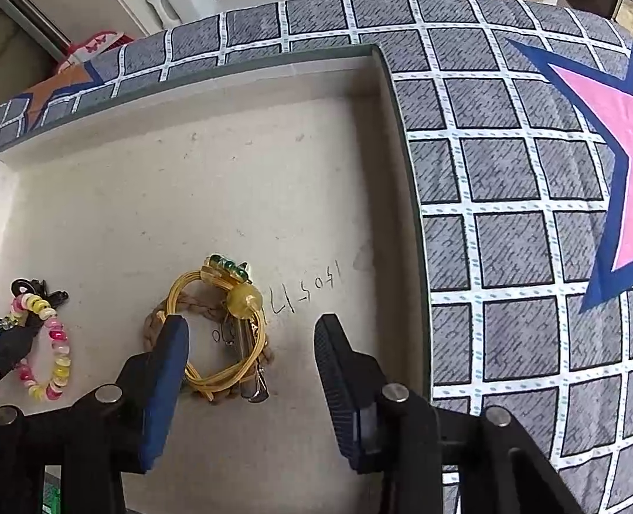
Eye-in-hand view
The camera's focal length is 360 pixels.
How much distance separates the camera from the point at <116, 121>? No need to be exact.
approximately 0.18 metres

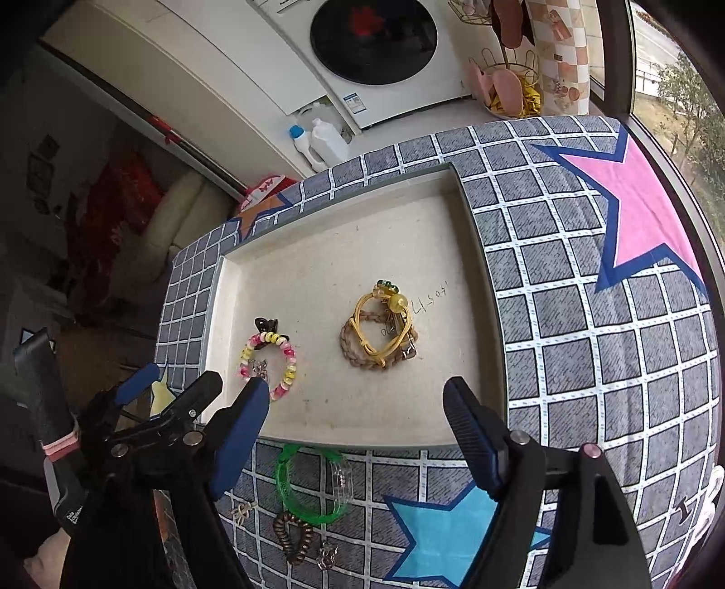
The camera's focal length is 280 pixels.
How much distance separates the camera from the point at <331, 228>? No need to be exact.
approximately 0.28 metres

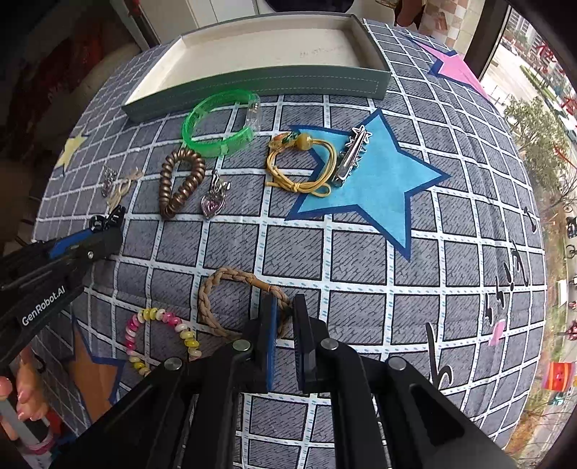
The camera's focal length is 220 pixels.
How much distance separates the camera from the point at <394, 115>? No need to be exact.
approximately 0.16 metres

